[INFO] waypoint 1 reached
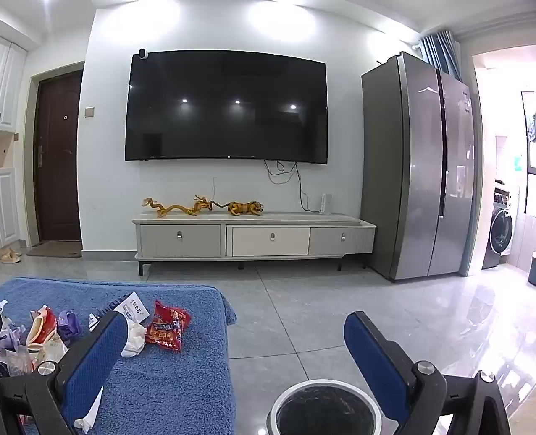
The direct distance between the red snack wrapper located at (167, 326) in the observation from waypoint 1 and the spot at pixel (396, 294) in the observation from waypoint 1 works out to 1.7 m.
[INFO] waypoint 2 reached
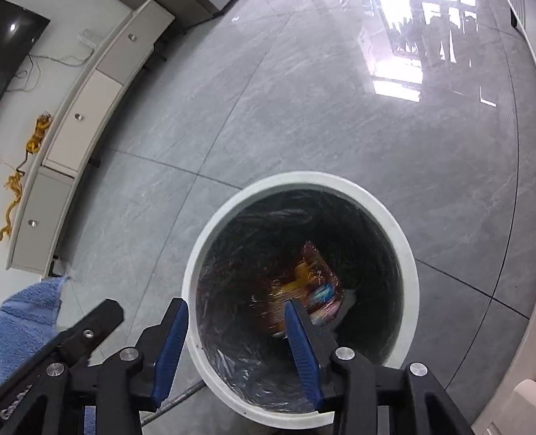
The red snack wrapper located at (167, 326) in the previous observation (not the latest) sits 0.3 m from the camera.
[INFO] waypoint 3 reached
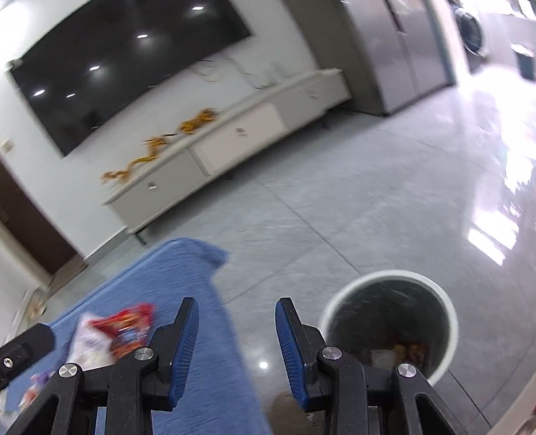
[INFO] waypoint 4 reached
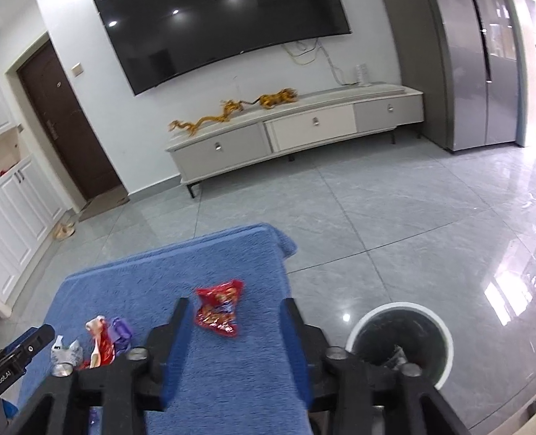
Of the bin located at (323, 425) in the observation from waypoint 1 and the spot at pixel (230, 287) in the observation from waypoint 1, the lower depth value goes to the bin located at (323, 425) in the observation from waypoint 1.
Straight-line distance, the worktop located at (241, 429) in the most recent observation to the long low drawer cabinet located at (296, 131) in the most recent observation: 1.6 m.
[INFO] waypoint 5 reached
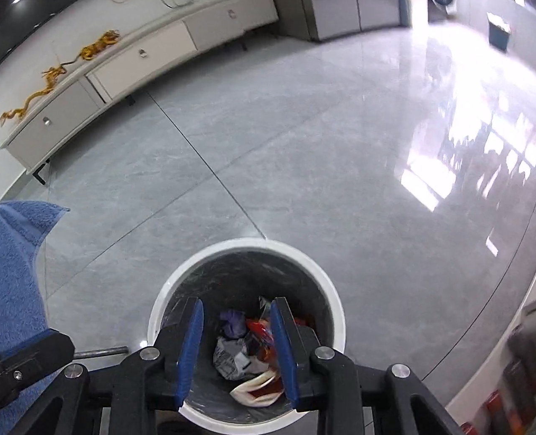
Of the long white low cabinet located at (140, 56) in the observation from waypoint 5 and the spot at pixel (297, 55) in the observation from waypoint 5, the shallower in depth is the long white low cabinet located at (140, 56) in the observation from waypoint 5.
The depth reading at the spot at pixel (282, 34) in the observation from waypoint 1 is 1.8 m.
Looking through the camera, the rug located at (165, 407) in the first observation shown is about 0.2 m away.
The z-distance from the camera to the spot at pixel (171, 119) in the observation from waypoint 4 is 1.6 m.
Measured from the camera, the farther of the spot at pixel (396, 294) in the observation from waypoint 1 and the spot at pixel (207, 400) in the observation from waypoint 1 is the spot at pixel (396, 294) in the observation from waypoint 1.
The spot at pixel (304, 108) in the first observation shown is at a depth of 1.9 m.
